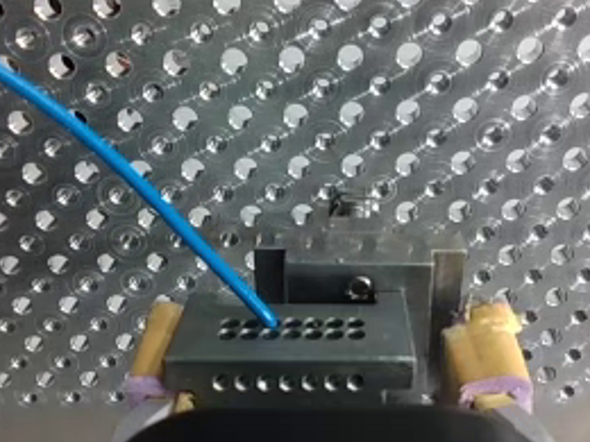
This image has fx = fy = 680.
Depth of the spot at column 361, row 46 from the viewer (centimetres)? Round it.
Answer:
around 24 cm
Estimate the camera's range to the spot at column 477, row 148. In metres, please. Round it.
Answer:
around 0.25 m
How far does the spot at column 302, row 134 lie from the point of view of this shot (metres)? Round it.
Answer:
around 0.25 m
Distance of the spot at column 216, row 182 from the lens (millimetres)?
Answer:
around 262 mm
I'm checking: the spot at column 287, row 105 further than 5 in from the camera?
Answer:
yes
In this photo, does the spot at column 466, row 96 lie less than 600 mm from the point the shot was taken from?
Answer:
yes
